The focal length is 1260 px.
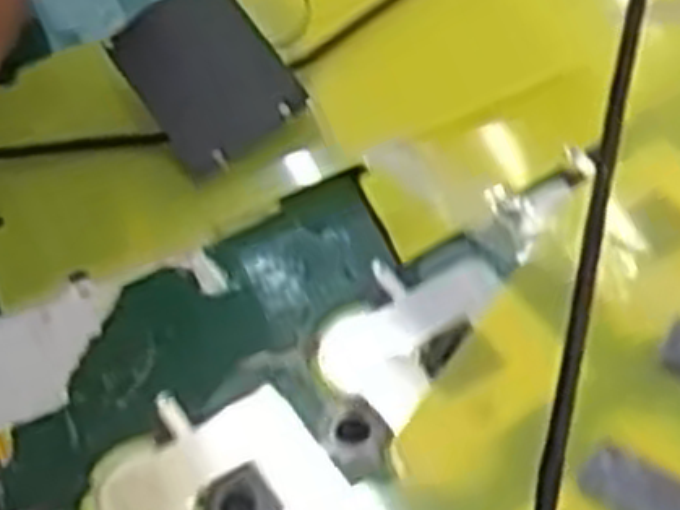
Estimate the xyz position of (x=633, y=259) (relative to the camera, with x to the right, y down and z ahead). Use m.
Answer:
(0.080, 0.001, 0.342)

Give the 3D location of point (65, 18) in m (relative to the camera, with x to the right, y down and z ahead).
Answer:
(-0.138, -0.118, 0.642)

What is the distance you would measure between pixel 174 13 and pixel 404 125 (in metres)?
0.111

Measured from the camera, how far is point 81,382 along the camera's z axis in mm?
502

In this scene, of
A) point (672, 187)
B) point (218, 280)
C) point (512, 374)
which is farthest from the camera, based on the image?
point (218, 280)

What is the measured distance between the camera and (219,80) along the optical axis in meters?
0.544

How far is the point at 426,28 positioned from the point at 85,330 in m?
0.205

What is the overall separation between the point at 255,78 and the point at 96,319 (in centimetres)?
12.2

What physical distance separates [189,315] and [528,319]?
0.705ft

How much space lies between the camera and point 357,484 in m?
0.311

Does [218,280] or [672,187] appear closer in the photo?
[672,187]

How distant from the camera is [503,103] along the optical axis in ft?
1.806

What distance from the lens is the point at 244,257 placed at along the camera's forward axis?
1.752ft

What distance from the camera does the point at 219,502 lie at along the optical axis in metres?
0.312

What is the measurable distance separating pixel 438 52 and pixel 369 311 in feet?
0.814

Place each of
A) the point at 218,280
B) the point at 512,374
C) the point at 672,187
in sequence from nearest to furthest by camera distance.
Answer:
1. the point at 512,374
2. the point at 672,187
3. the point at 218,280

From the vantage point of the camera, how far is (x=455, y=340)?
0.335 meters

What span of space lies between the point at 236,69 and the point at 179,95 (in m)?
0.027

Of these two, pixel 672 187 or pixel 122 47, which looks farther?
pixel 122 47

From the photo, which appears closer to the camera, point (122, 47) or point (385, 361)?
point (385, 361)

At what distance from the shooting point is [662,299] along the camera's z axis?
335mm

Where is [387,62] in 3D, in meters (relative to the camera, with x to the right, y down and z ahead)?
(0.022, -0.087, 0.574)

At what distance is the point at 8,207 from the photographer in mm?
559
